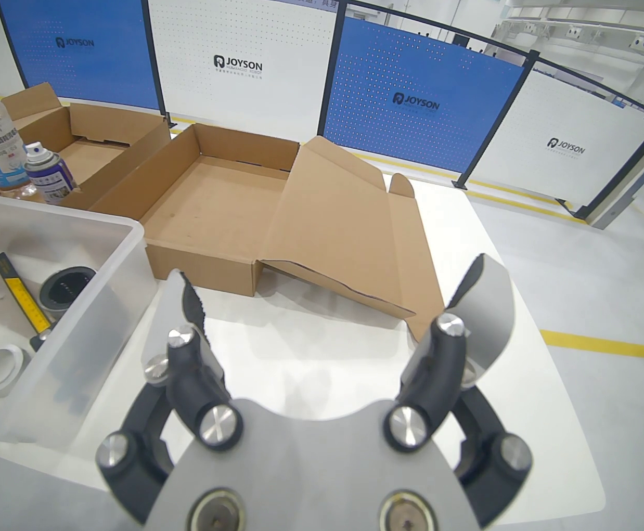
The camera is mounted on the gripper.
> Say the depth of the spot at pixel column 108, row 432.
Approx. 202 mm
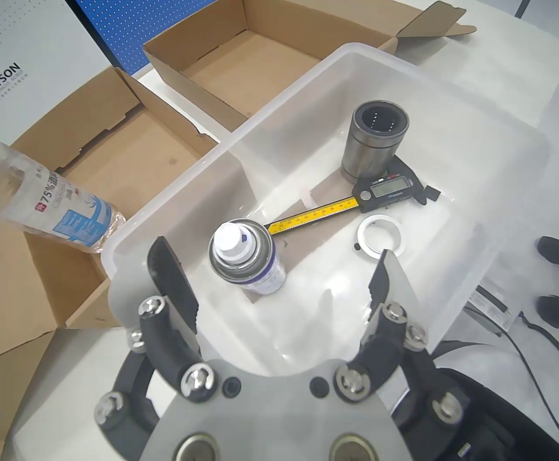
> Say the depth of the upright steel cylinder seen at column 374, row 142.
Approx. 179 mm
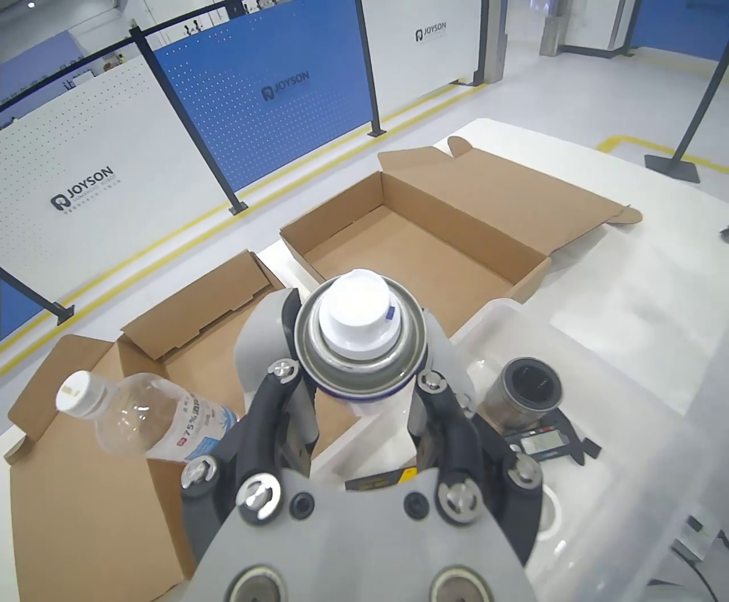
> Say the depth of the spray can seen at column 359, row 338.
Approx. 94 mm
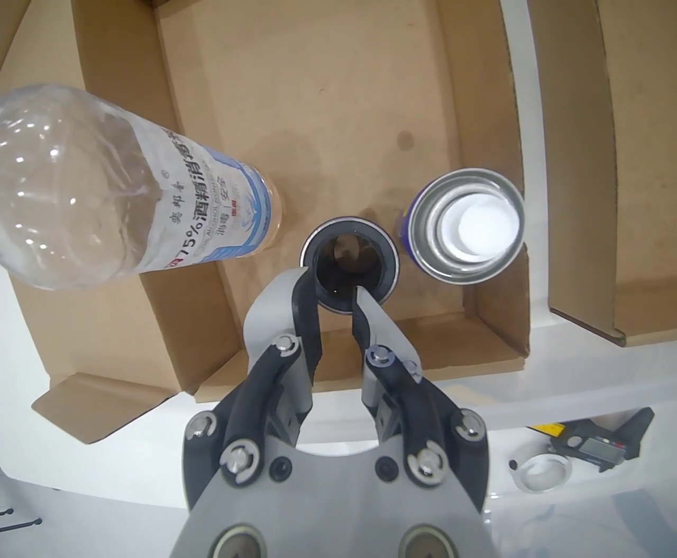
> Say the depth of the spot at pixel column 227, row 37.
Approx. 173 mm
